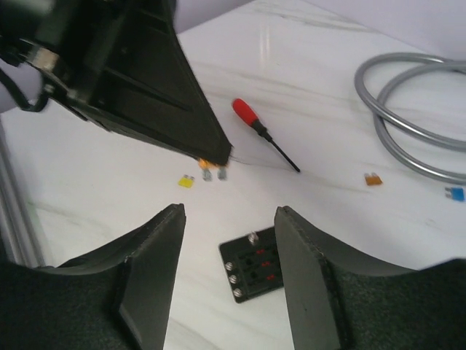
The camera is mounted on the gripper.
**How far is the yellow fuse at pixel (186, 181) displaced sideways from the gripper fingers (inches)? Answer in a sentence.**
The sideways correction needed to align the end effector with the yellow fuse at pixel (186, 181) is 2.5 in left.

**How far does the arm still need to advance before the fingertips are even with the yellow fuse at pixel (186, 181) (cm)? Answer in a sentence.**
In the pointing direction, the distance still to close between the jaws and the yellow fuse at pixel (186, 181) is 17.1 cm.

